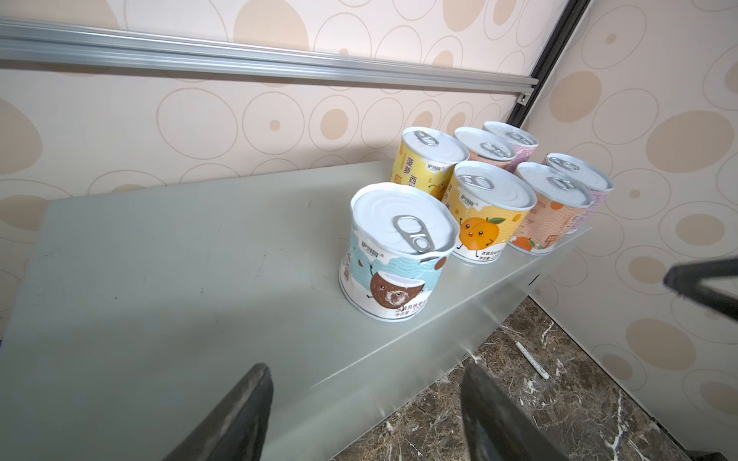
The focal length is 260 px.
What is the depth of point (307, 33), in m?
0.382
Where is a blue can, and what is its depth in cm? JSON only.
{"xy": [395, 252], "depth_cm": 14.9}
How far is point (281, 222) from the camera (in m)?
0.234
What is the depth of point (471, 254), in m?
0.243
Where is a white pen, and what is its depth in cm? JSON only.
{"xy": [531, 359], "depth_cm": 57.6}
